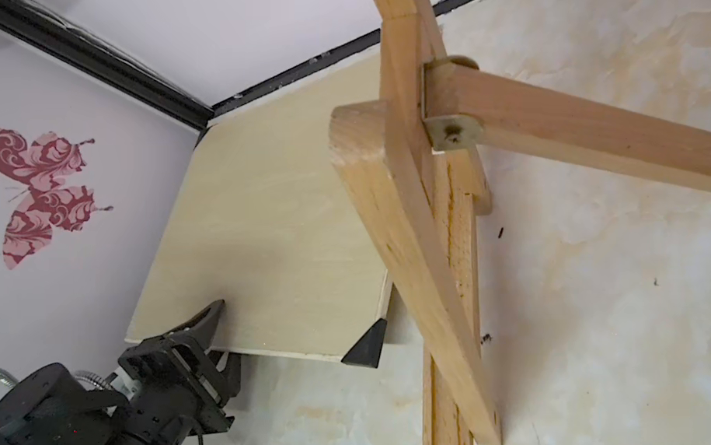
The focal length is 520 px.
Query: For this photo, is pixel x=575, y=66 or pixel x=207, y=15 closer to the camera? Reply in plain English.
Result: Pixel x=575, y=66 is closer to the camera.
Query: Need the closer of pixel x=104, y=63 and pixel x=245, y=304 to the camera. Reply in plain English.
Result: The nearer one is pixel x=245, y=304.
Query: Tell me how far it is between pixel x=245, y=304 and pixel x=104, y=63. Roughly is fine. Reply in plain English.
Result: Approximately 438 mm.
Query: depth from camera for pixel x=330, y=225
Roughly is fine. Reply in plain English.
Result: Close to 510 mm.
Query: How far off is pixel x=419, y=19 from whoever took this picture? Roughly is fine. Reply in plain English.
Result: It's about 180 mm away.
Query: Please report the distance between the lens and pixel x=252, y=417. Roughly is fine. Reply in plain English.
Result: Around 526 mm.
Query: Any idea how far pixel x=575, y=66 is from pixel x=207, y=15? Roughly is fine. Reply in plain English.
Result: That's roughly 466 mm.
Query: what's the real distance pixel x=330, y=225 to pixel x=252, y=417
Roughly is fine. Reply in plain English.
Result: Roughly 193 mm in a straight line.
